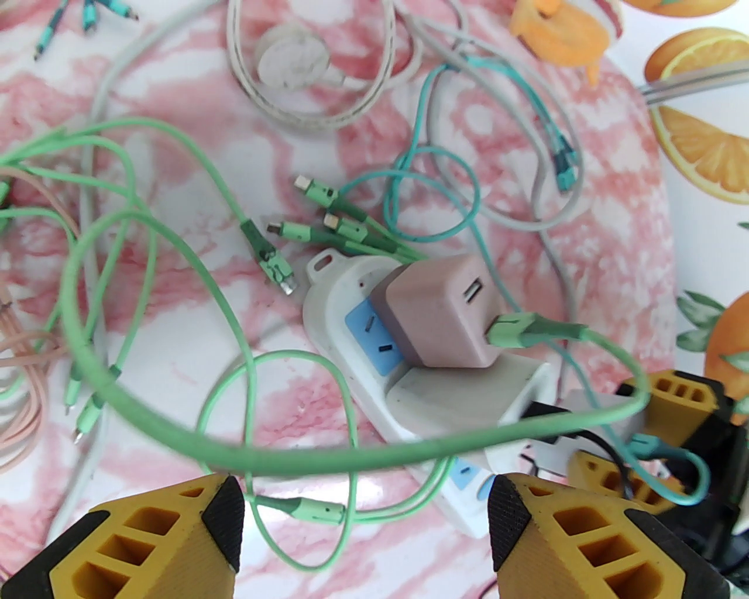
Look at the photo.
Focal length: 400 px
Query: In the camera image, is it false that the white power strip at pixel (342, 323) isn't on the white adapter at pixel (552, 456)'s left?
a. no
b. yes
Result: b. yes
Query: If the gripper needs to retreat from the white adapter, does it go right or left from the camera's viewpoint?
a. right
b. left
Result: b. left
Query: Which of the white adapter or the pink adapter plug would a wiper moving upward from the image's bottom border reach sooner?
a. the white adapter
b. the pink adapter plug
Result: a. the white adapter
